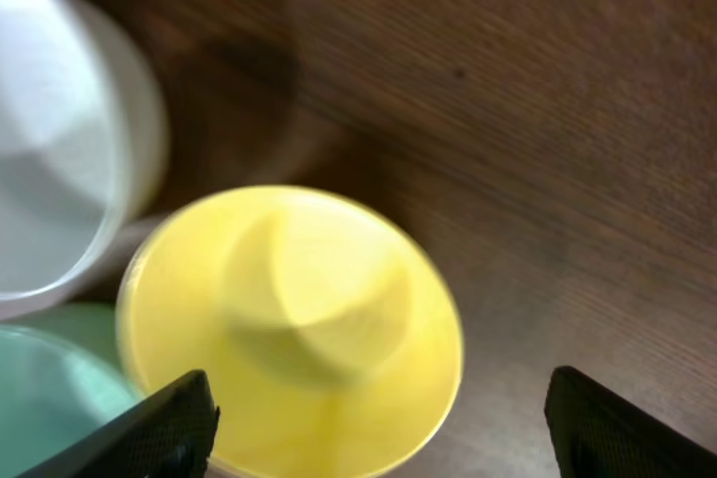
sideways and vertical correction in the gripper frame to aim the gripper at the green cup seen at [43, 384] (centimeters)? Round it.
17 cm left, then 9 cm down
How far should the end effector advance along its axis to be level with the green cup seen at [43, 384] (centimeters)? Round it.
roughly 9 cm
